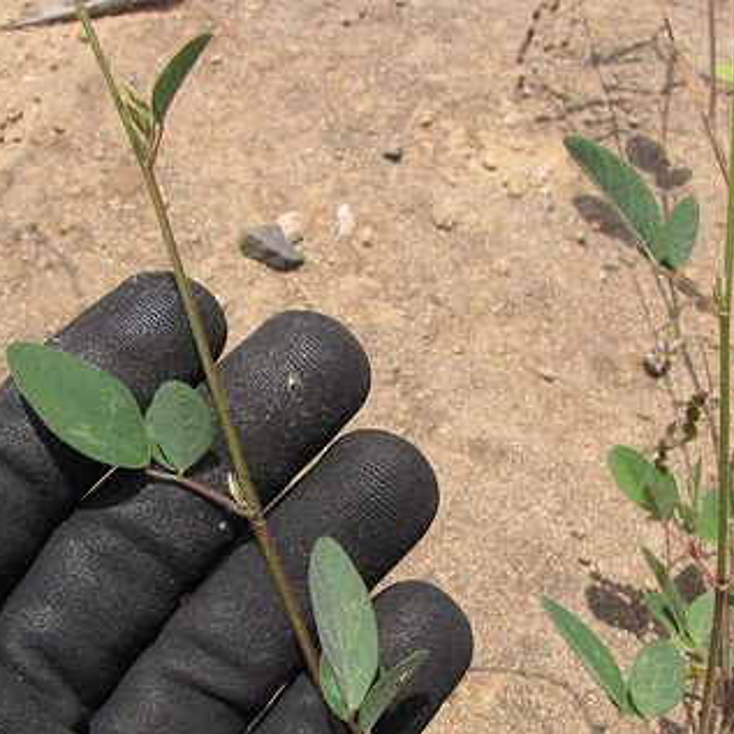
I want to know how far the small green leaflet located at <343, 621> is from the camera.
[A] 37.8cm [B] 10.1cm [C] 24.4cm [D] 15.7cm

[C] 24.4cm

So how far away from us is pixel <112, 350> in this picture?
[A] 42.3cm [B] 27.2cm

[B] 27.2cm

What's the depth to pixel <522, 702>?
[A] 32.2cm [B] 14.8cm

[A] 32.2cm

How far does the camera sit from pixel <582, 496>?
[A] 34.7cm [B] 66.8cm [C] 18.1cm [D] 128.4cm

[A] 34.7cm

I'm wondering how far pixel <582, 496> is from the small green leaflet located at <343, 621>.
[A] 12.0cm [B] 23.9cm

[A] 12.0cm

